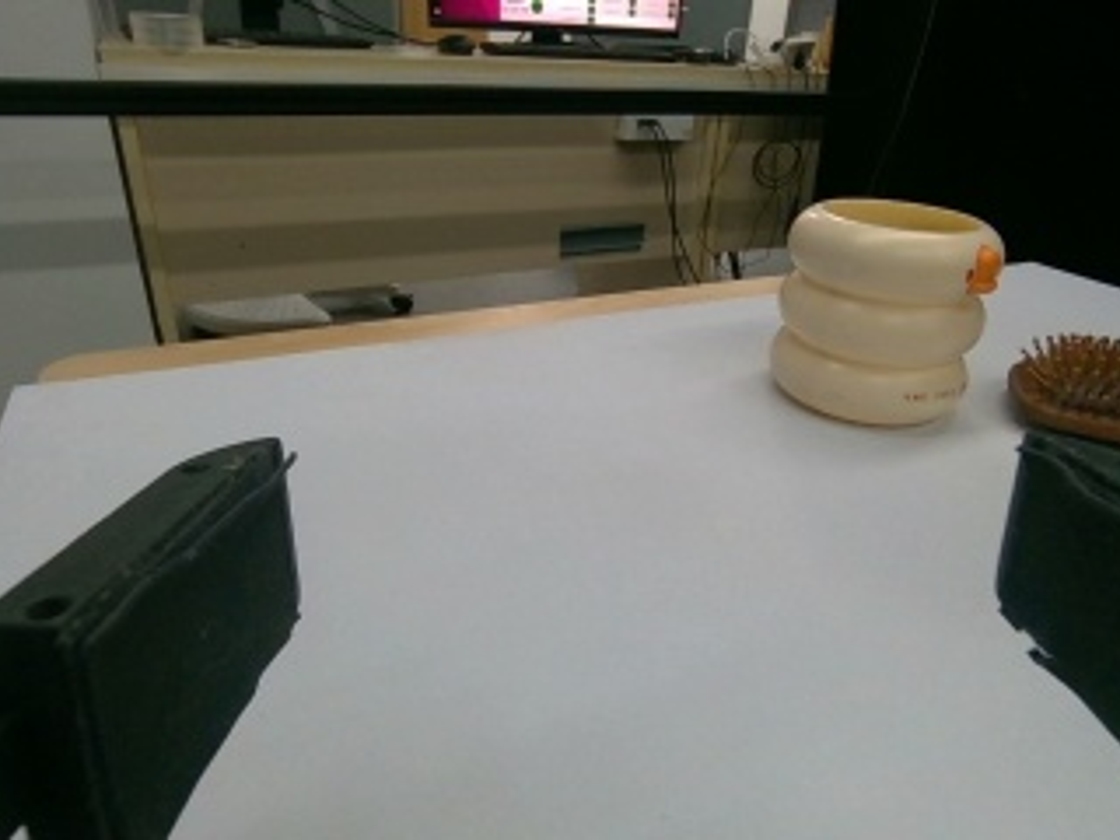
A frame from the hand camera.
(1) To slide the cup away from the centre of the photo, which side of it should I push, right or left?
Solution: left
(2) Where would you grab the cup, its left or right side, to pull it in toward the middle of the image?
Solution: left
